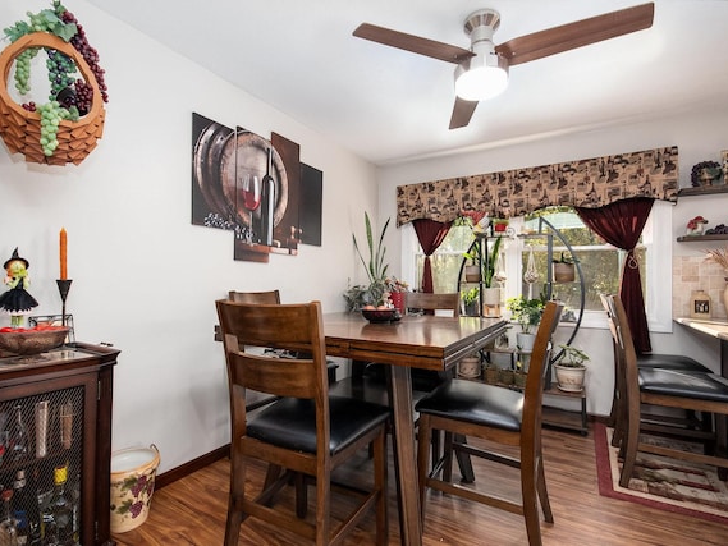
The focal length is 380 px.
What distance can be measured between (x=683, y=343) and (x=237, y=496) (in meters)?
3.41

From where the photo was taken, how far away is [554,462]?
244 centimetres

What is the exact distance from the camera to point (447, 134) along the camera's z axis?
11.2 ft

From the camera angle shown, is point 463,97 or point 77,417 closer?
point 77,417

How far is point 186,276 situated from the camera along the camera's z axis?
2243mm

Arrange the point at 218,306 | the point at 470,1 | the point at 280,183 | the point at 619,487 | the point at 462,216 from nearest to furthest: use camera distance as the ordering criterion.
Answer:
1. the point at 218,306
2. the point at 470,1
3. the point at 619,487
4. the point at 280,183
5. the point at 462,216

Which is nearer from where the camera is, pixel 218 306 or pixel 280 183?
pixel 218 306

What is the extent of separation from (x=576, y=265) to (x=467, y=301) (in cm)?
97

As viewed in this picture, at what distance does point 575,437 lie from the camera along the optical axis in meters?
2.84

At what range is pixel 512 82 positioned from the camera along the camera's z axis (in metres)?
2.54

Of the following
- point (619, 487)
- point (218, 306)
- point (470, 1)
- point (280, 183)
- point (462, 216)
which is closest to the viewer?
point (218, 306)

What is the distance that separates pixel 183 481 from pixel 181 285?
1127 mm

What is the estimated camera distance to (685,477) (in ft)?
7.35

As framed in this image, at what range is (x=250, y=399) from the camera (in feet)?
8.77

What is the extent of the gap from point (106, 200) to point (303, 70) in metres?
1.41

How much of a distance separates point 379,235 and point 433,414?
2.97m

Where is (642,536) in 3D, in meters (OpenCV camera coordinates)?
(1.25, 1.18, 1.72)

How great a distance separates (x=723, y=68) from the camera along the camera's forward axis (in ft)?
7.82

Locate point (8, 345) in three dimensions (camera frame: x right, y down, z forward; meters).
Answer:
(-1.20, 0.25, 1.24)

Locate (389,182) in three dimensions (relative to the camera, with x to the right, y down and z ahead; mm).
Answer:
(291, -1049, 4339)

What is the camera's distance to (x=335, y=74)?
2.44 metres

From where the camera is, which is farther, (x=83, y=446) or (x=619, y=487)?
(x=619, y=487)

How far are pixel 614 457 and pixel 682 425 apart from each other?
0.74 m
